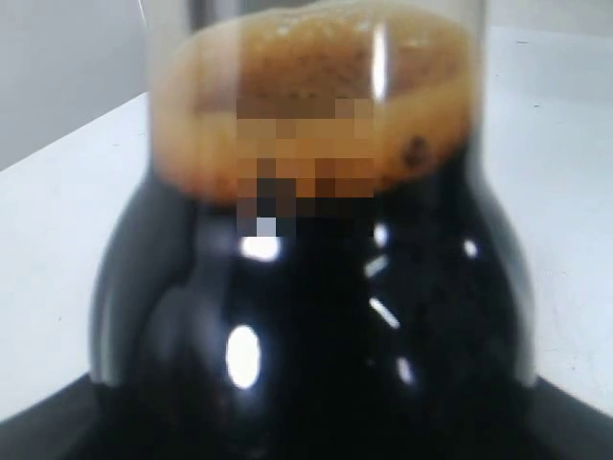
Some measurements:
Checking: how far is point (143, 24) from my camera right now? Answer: It's roughly 38.8 inches from the lens.
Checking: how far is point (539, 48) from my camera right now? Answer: It's roughly 21.5 inches from the lens.
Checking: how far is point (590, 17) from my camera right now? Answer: It's roughly 23.9 inches from the lens.
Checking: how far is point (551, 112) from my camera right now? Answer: It's roughly 17.0 inches from the lens.
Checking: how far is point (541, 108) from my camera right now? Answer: It's roughly 17.3 inches from the lens.
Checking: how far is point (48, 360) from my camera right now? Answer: It's roughly 10.8 inches from the lens.
